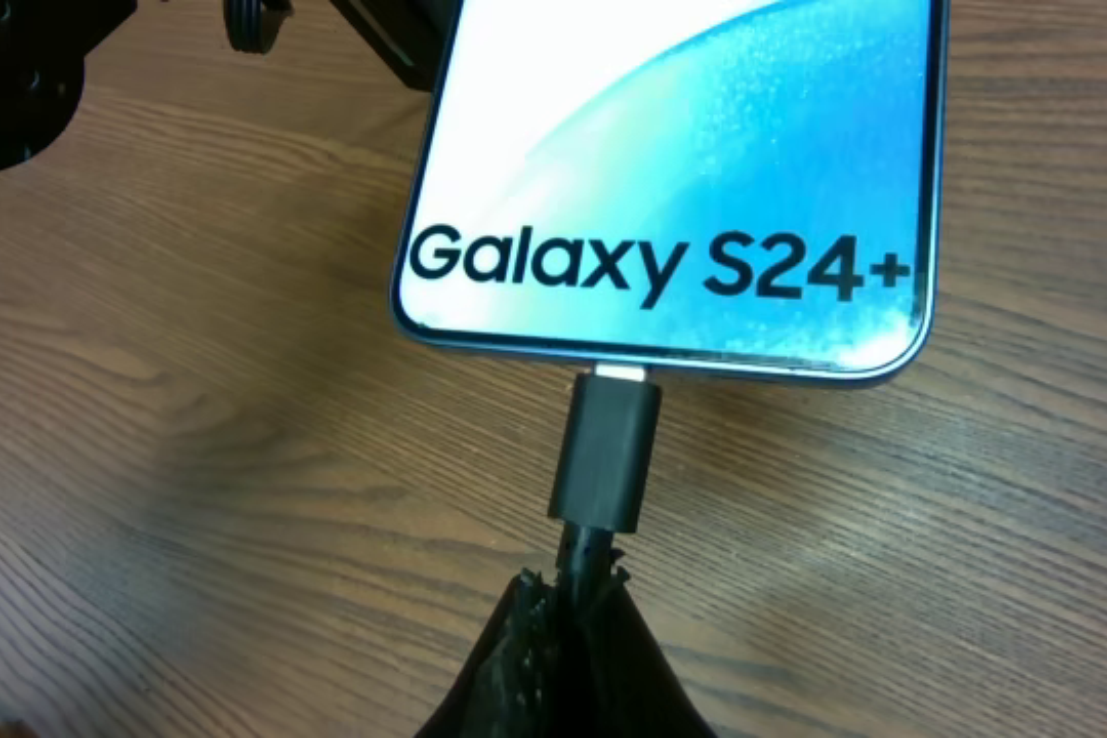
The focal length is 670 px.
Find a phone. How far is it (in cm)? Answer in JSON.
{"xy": [679, 185], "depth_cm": 9.0}
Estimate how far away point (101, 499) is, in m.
0.367
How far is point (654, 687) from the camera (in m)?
0.061
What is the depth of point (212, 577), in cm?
32.6
